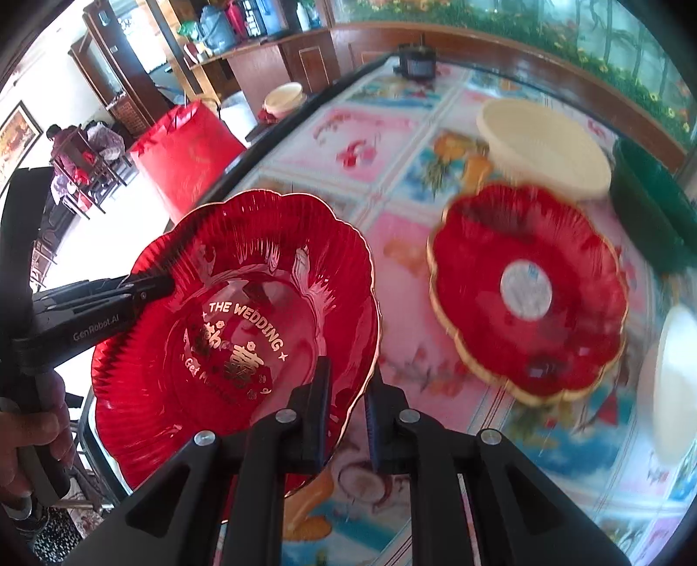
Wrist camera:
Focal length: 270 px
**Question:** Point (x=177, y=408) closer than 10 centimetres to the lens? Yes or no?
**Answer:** No

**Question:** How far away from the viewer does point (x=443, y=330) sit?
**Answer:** 16.1 centimetres

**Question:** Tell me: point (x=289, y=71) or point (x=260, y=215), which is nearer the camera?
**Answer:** Point (x=260, y=215)

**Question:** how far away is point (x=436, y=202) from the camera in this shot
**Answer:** 20.1 centimetres

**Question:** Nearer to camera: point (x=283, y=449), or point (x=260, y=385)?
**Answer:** Point (x=283, y=449)

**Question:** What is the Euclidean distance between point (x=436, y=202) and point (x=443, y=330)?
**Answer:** 10.6 centimetres

